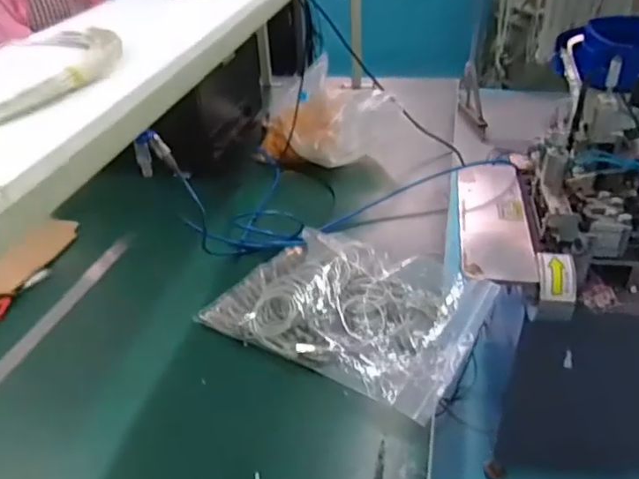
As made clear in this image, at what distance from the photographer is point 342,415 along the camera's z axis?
838 millimetres

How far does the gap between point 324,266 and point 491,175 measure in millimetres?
668

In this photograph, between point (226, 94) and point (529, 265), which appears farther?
point (226, 94)

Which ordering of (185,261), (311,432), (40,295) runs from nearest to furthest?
1. (311,432)
2. (185,261)
3. (40,295)

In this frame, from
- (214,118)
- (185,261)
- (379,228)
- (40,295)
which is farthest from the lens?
(214,118)

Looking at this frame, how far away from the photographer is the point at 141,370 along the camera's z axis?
1.01 metres

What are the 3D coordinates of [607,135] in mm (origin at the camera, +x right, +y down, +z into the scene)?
(616, -221, 1244)

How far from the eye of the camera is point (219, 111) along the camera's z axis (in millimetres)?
1620

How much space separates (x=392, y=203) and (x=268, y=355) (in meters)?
0.65

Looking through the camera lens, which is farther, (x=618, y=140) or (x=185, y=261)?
(x=618, y=140)

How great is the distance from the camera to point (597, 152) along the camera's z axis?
126.9 centimetres

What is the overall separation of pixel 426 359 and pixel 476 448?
0.87m

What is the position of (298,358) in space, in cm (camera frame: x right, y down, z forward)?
(-3.5, 19.8, 92.6)

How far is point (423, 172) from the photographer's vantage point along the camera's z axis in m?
1.59

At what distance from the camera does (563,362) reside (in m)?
1.29

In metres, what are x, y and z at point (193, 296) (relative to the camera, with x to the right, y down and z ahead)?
(-0.234, 0.107, 1.042)

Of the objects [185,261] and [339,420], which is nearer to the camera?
[339,420]

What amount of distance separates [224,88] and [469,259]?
33.56 inches

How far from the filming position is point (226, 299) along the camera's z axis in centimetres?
105.2

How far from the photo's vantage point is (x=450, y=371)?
0.89 m

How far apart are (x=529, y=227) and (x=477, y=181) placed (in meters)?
0.23

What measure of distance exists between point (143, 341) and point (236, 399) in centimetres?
24.1

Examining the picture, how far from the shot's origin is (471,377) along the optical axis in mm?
1844
